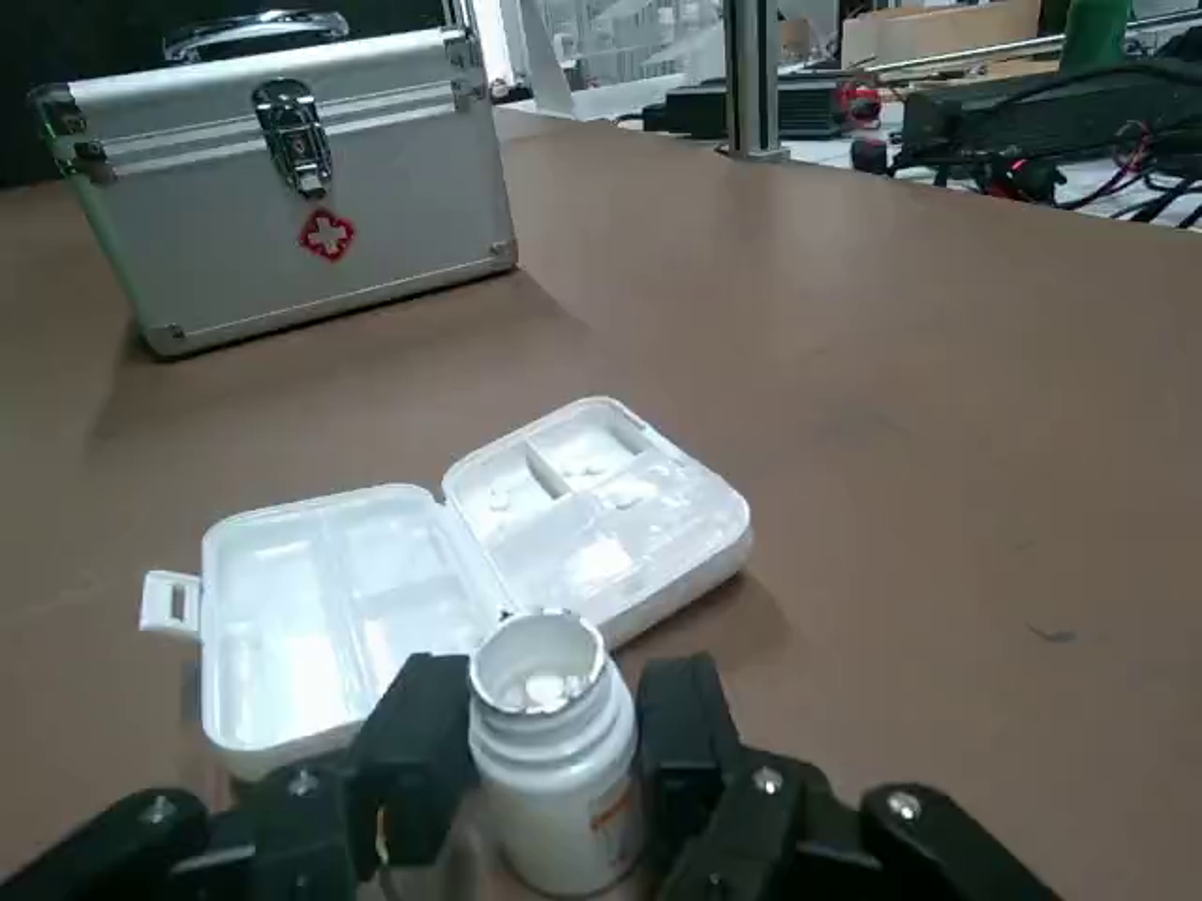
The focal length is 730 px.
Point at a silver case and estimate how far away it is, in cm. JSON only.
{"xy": [198, 216], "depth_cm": 42.7}
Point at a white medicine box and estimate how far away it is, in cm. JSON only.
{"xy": [583, 515], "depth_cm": 23.0}
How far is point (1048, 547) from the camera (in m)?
0.220
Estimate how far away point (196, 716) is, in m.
0.206
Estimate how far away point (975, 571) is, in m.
0.216
